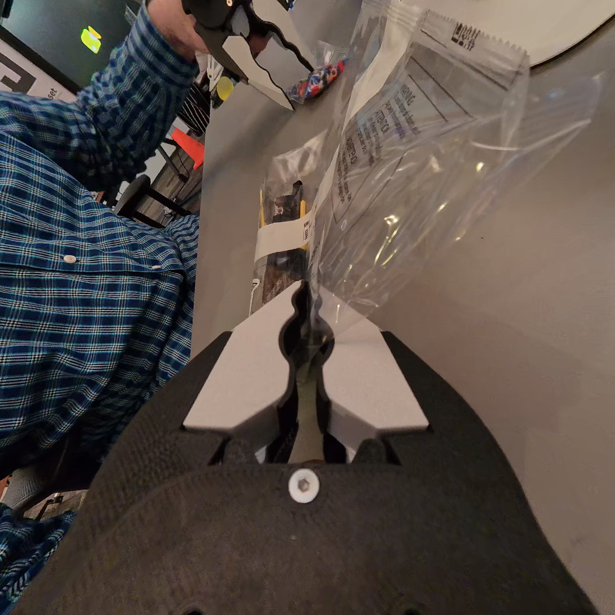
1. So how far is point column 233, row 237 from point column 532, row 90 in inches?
Roughly 11.6in.
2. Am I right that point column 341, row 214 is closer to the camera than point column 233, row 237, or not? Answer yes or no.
Yes.
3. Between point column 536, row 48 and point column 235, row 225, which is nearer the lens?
That's point column 536, row 48.
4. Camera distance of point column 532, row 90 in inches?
I'd estimate 5.8in.
